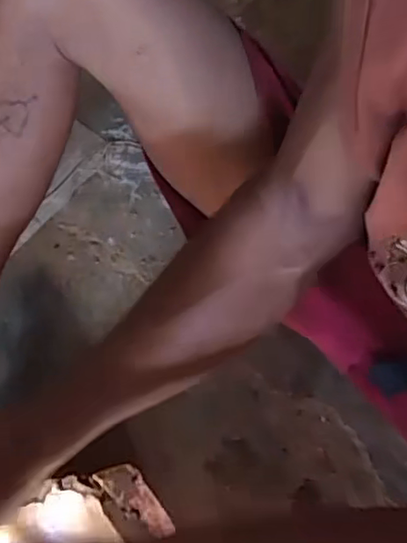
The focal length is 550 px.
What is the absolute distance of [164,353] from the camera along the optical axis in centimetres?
39.2

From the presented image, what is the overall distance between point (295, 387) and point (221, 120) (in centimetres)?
31.0

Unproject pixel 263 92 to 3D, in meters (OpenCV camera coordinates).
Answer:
(0.052, -0.154, 0.464)

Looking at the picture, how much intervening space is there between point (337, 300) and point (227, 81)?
0.723 ft

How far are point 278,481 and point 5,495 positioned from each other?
13.06 inches

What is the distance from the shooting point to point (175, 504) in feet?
1.928

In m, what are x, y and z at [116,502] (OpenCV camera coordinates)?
(-0.071, 0.168, 0.466)

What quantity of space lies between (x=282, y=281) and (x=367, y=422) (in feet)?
0.957

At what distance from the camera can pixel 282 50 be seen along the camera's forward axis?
2.484ft

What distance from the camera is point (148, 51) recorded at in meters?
0.431

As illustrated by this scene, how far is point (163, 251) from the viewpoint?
65.9cm

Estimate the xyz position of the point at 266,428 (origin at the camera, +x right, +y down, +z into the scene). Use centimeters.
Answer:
(5.7, 14.9, 63.5)

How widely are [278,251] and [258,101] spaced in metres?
0.146

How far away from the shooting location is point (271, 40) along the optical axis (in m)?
0.767

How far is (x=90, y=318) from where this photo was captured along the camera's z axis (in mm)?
619

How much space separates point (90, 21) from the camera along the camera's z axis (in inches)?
16.25

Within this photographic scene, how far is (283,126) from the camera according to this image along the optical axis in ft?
1.535
